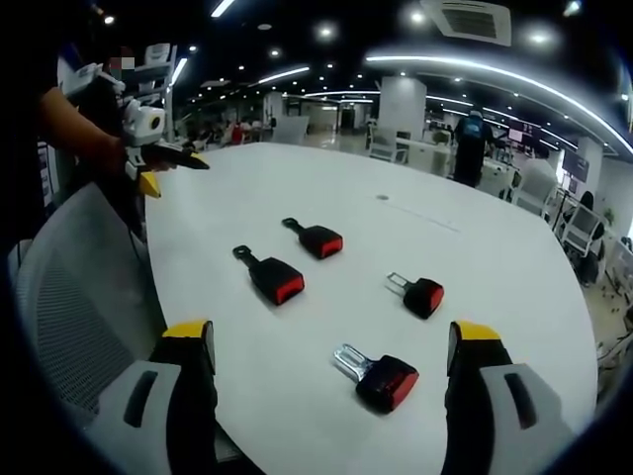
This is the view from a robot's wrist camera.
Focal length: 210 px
How far back from the lens is the spot at pixel (353, 112)? (in inches)
=> 199.3 in
If you measured straight from the spot at pixel (416, 127) to the spot at pixel (394, 389) with a ruler, what would you get? (in inches)
=> 187.3 in
From where the camera sits, does the spot at pixel (247, 212) lie nearer than the spot at pixel (324, 99)? (yes/no)
=> yes
Estimate the distance from the camera to the spot at pixel (416, 127). (in inches)
=> 146.7 in
how far is it the spot at pixel (290, 346) to the spot at pixel (353, 112)
(in inches)
=> 238.7 in
In this picture, how far from the camera is the spot at pixel (394, 389)? (in inches)
=> 5.5 in
how far away is the spot at pixel (421, 377) from the camera in this shot
(in inches)
=> 6.8 in
